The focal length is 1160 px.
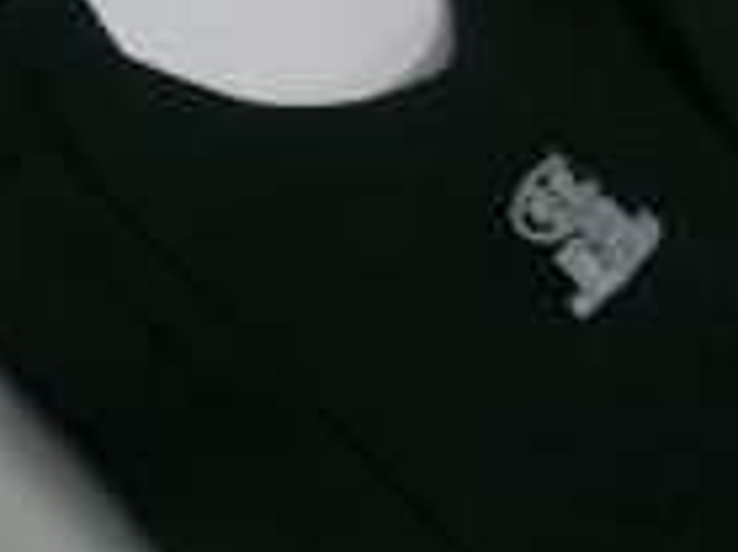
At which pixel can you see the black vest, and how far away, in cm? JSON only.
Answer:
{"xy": [448, 437], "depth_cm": 17.7}

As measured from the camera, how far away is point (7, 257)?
0.15 m

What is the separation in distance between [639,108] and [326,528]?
120 mm

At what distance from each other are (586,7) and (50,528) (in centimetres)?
16.0

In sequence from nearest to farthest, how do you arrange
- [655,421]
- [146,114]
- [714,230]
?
[146,114]
[655,421]
[714,230]

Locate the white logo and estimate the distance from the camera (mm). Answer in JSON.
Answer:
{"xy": [586, 225], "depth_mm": 215}

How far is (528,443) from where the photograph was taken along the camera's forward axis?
0.18m

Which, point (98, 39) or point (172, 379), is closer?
point (172, 379)

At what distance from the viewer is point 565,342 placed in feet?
0.65

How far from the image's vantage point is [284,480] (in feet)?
0.52

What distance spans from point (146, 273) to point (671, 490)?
9.0 centimetres

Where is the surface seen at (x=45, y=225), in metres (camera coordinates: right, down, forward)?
(-0.045, -0.007, 0.155)

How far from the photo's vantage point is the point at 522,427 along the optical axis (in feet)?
0.61

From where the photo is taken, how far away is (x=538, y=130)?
221 millimetres

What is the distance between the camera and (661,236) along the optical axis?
0.22m

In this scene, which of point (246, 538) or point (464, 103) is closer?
point (246, 538)

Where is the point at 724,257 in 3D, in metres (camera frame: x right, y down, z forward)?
(0.062, -0.004, 0.231)

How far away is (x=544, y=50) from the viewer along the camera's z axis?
0.23 meters
